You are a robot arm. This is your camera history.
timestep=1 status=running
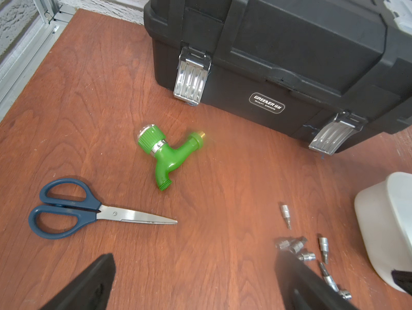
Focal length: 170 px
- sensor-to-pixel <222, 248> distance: 9.2 in
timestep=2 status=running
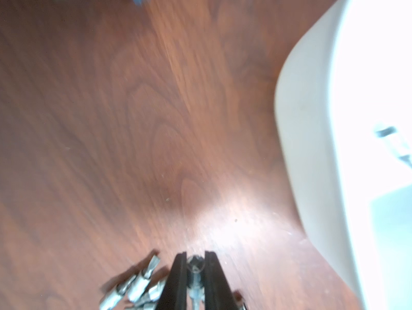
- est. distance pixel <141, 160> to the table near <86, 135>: 1.6 in
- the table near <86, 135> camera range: 4.6 in
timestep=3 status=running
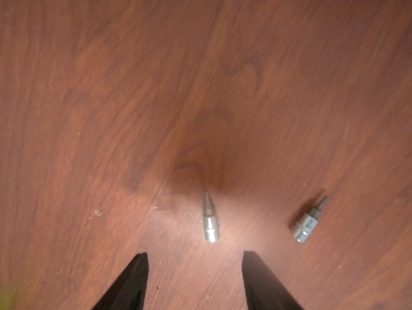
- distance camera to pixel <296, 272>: 5.6 in
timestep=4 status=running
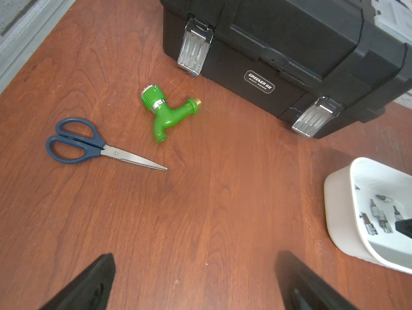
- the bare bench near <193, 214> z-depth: 10.4 in
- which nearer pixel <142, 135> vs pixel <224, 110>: pixel <142, 135>
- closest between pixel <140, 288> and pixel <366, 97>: pixel <140, 288>
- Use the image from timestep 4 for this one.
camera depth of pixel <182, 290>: 8.8 in
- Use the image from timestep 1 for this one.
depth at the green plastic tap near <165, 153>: 9.6 in
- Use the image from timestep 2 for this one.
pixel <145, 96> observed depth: 4.5 in
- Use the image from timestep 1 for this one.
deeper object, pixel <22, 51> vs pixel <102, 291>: pixel <22, 51>
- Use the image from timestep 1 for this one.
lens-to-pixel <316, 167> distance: 13.4 in
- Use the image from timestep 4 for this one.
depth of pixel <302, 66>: 11.3 in
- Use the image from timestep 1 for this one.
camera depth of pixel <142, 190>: 9.3 in
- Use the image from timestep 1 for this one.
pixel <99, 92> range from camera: 11.4 in
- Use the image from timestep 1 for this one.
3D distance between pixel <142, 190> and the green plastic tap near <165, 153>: 2.3 in
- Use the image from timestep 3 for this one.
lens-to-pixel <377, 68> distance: 4.6 in
